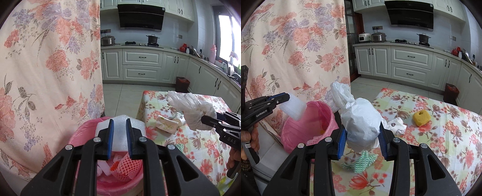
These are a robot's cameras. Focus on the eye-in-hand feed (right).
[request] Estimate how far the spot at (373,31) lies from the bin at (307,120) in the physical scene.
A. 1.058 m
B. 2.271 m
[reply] B
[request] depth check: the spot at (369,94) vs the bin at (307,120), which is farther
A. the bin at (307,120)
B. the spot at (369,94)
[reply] B
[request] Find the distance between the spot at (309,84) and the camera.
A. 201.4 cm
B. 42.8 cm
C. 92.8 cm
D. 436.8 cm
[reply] B
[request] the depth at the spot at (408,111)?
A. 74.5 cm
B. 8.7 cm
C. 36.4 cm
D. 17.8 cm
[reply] C
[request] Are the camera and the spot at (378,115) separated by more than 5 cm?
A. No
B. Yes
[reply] B
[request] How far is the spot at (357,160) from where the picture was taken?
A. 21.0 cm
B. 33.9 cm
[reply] A
